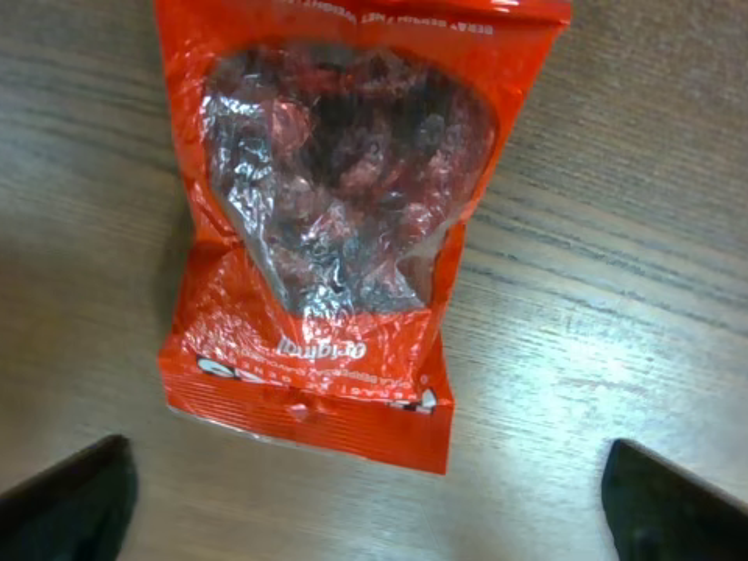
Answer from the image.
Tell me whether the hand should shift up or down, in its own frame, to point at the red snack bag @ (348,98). Up.
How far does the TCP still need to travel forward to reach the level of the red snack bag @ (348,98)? 6.8 centimetres.
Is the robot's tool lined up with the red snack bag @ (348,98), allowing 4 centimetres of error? No.
